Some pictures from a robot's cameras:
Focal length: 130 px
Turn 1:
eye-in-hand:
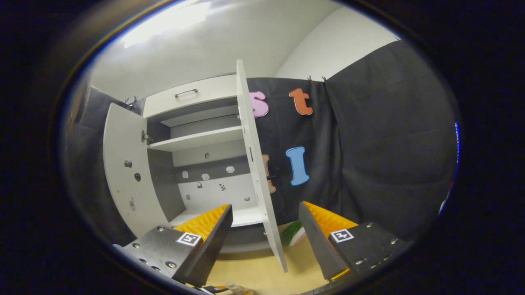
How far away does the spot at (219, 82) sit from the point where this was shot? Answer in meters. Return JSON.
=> {"estimate_m": 0.522}
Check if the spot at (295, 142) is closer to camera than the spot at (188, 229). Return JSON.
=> {"estimate": false}
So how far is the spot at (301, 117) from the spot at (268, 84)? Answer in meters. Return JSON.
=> {"estimate_m": 0.414}
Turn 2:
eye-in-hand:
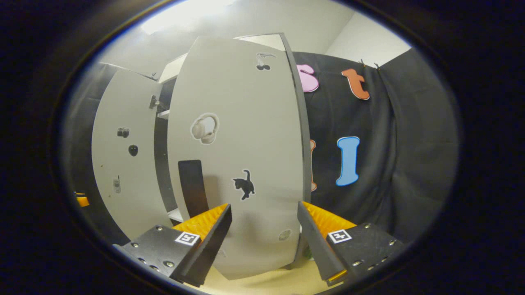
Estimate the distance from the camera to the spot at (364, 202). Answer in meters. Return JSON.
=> {"estimate_m": 0.618}
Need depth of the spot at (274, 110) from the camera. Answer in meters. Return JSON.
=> {"estimate_m": 0.261}
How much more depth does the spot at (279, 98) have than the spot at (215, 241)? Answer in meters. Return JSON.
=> {"estimate_m": 0.180}
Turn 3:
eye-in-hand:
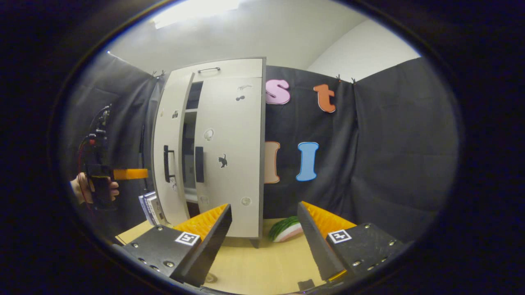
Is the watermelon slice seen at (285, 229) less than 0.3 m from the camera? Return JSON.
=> {"estimate": false}
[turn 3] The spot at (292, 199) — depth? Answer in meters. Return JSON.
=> {"estimate_m": 0.899}
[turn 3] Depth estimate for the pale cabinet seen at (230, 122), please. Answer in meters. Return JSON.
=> {"estimate_m": 0.479}
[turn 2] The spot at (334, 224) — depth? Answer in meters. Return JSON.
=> {"estimate_m": 0.088}
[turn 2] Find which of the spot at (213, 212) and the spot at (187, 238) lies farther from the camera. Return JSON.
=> {"estimate": "spot at (213, 212)"}
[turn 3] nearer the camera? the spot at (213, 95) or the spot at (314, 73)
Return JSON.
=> {"estimate": "spot at (213, 95)"}
